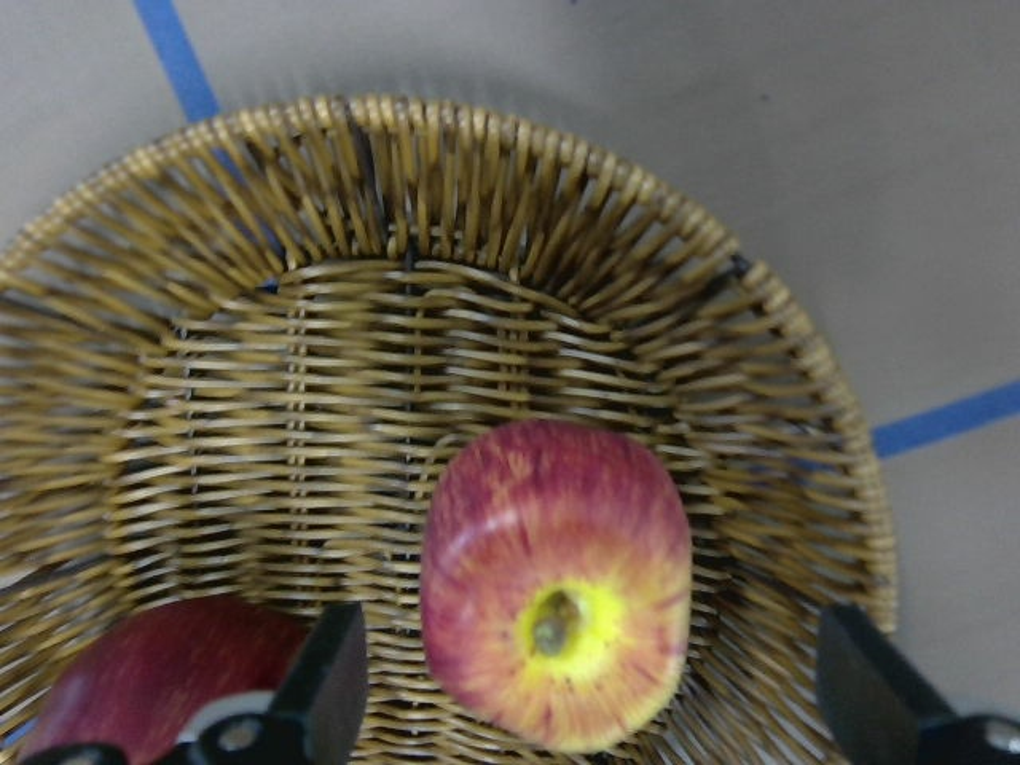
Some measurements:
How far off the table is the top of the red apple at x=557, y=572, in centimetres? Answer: Its top is 7.2 centimeters up.
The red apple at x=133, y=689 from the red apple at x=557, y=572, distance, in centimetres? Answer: Roughly 9.8 centimeters in a straight line.
